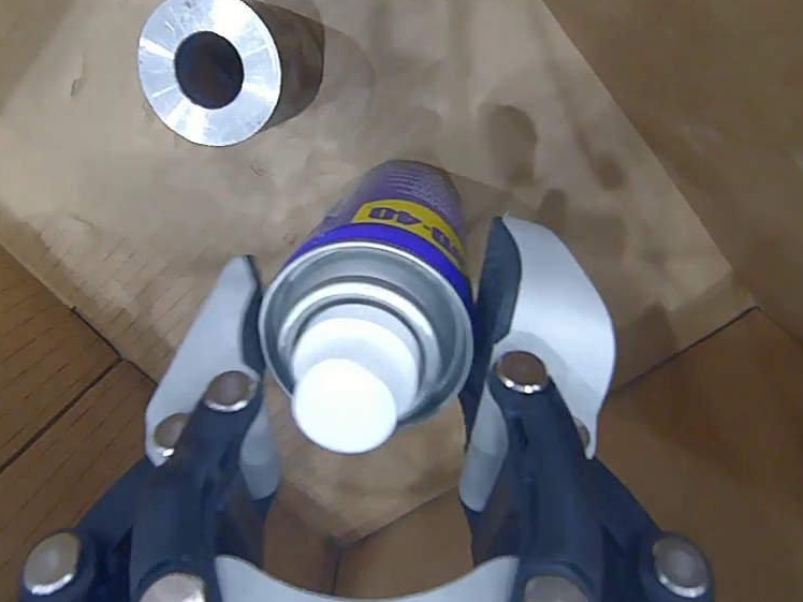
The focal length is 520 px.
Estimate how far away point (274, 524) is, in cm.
23.3
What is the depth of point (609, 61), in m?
0.149
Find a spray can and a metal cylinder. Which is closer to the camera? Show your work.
Spray can: at (365, 324), depth ≈ 8.9 cm
Metal cylinder: at (221, 69), depth ≈ 14.5 cm
Comparison: 8.9 < 14.5
Answer: spray can
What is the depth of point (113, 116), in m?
0.190
